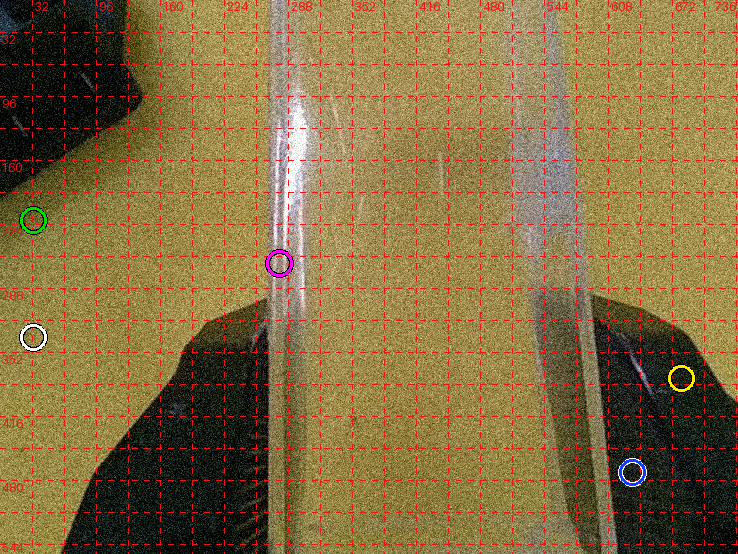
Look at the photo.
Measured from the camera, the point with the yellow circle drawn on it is 71 mm away.
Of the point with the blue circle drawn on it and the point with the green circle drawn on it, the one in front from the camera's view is the point with the blue circle drawn on it.
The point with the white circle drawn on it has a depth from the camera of 134 mm.
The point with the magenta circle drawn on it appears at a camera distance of 83 mm.
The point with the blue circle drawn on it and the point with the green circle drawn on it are 122 mm apart.
